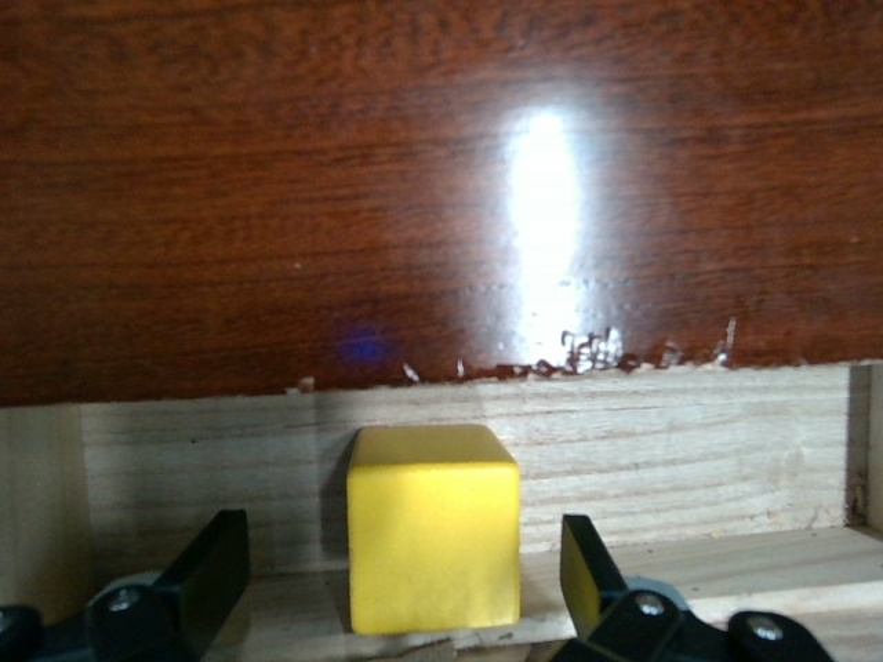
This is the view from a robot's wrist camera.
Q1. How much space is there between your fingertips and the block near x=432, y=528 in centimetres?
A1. approx 1.6 cm

